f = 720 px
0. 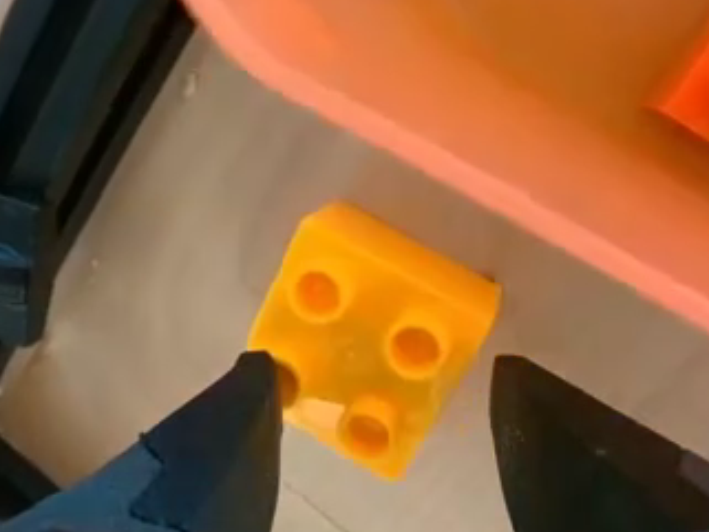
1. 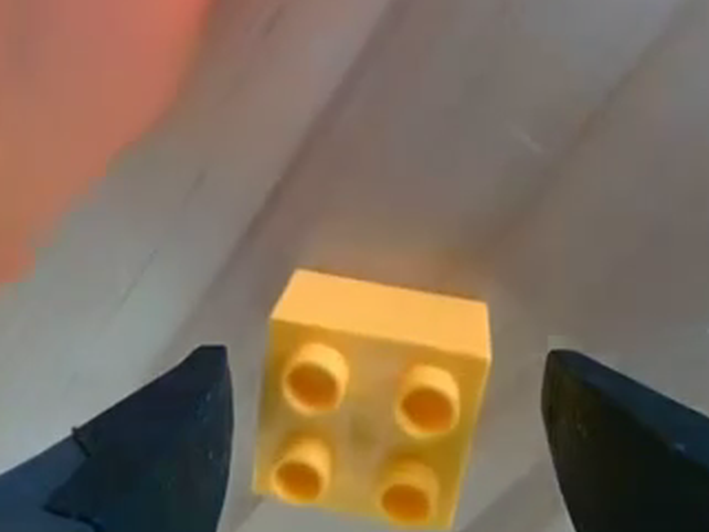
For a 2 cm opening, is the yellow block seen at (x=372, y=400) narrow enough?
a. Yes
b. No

b

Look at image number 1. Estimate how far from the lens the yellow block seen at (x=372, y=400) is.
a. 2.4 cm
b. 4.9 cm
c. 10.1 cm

c

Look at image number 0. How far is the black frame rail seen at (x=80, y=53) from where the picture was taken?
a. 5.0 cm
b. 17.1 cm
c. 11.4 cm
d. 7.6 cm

c

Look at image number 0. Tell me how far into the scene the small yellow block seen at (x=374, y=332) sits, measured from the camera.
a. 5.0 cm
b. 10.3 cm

b

